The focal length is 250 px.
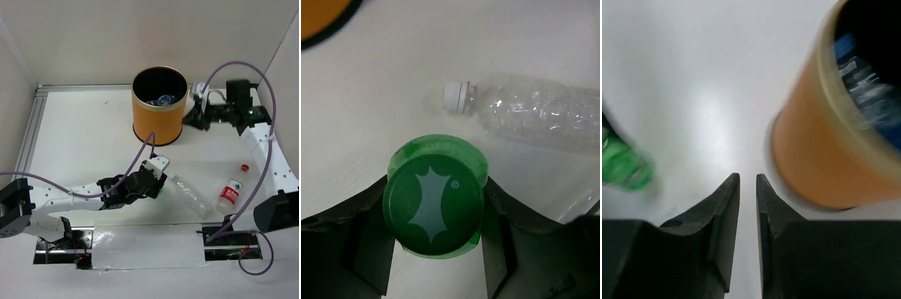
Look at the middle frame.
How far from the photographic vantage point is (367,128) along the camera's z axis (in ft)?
0.87

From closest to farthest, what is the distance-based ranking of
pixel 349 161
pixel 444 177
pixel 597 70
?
pixel 444 177, pixel 349 161, pixel 597 70

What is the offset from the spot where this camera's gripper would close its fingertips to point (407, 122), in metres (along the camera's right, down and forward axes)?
(-0.040, -0.048, 0.118)

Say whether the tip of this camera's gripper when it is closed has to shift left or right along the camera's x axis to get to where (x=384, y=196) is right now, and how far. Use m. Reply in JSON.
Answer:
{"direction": "left", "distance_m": 0.019}

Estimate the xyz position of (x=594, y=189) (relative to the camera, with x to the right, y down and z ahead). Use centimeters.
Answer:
(15.6, 4.3, 26.3)

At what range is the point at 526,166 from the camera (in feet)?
0.87

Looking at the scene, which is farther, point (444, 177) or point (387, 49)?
point (387, 49)

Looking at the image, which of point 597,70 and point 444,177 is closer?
point 444,177

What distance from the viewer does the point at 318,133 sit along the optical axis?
263 mm

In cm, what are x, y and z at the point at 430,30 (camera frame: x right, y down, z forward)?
(-2.4, -13.8, 28.5)

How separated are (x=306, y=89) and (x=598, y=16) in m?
0.35

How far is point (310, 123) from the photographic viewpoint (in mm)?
264

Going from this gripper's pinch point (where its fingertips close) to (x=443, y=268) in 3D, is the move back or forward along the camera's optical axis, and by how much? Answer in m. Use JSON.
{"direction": "forward", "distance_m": 0.096}

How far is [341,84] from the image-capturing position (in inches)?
10.69

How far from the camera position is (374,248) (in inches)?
3.75

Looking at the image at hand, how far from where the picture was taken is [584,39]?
289mm

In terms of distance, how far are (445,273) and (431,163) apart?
195 millimetres

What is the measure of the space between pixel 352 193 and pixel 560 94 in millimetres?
253

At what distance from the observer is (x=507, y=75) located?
279 mm

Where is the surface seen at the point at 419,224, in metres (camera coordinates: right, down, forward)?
(-0.011, 0.027, 0.090)

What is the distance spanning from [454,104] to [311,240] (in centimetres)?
22.7

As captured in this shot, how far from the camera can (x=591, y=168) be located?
0.872ft

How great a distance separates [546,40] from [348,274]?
307 millimetres

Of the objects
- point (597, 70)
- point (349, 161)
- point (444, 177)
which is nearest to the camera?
point (444, 177)

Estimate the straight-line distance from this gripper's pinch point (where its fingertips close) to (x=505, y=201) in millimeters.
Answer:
59

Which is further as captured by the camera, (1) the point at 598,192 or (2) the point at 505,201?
(1) the point at 598,192

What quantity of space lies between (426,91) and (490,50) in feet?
0.29
